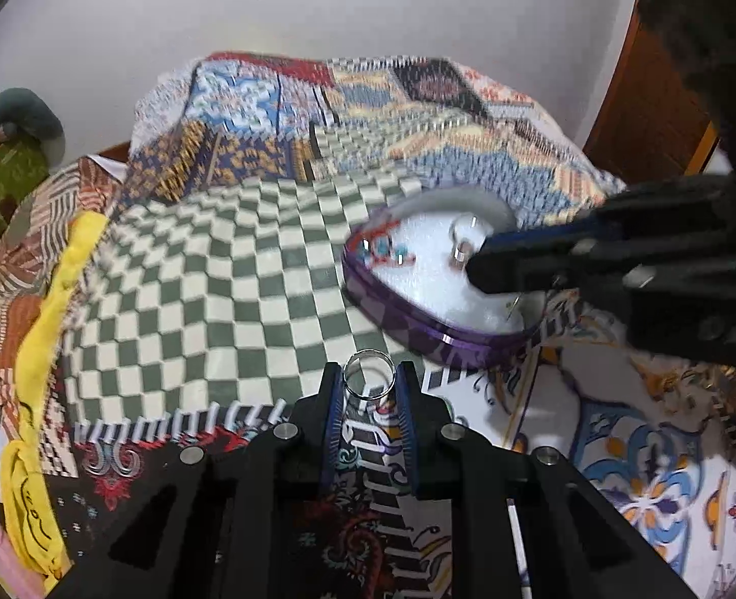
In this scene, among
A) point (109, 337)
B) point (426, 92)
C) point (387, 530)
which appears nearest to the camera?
point (387, 530)

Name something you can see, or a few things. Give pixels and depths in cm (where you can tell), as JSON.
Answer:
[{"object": "wooden door", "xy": [650, 118]}, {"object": "yellow cloth", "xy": [40, 322]}, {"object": "plain silver ring", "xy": [369, 378]}, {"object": "purple heart-shaped tin", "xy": [412, 322], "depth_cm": 13.6}]

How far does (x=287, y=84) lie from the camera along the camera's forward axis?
0.388 m

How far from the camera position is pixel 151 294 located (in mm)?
142

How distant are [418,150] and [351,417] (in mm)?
232

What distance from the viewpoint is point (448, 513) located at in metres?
0.100

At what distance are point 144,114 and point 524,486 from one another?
53.2 cm

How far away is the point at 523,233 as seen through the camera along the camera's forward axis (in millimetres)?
107

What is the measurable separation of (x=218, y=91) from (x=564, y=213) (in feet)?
1.353

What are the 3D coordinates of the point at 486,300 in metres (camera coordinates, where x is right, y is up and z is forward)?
(0.057, -0.001, 0.142)

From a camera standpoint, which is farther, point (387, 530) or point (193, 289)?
point (193, 289)

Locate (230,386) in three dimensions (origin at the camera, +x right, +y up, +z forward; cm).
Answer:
(-6.2, -3.9, 12.8)

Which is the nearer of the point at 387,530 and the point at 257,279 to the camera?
the point at 387,530

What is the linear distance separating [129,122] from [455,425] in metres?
1.478

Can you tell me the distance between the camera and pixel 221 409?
0.120 meters

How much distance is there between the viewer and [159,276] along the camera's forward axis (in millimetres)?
147

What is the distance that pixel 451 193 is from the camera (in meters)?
0.175

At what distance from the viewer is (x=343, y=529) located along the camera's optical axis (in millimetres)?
95
